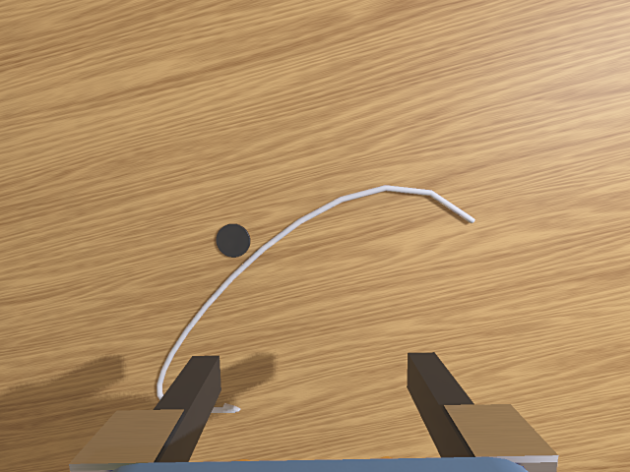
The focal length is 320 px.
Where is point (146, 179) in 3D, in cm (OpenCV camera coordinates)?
(-10.9, -3.6, 20.6)

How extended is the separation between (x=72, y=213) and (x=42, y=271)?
0.155ft

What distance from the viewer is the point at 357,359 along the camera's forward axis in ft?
0.72

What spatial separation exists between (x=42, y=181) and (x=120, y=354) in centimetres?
12.7

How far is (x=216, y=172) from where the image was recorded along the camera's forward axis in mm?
204

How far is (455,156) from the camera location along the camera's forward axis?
0.648ft

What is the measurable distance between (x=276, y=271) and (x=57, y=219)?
14.9cm

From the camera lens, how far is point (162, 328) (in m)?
0.22

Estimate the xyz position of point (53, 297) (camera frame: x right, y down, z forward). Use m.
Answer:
(-0.180, 0.042, 0.221)

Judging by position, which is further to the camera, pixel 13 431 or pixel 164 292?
pixel 13 431

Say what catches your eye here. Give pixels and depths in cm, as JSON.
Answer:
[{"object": "coin", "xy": [232, 240], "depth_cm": 20.8}]

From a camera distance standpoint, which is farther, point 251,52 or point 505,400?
point 505,400

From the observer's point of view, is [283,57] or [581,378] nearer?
[283,57]

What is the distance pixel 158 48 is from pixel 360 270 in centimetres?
18.5

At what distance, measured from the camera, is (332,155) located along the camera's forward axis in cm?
20.0

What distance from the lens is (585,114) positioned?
0.627ft

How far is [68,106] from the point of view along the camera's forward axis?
201mm

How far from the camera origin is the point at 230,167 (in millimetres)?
203
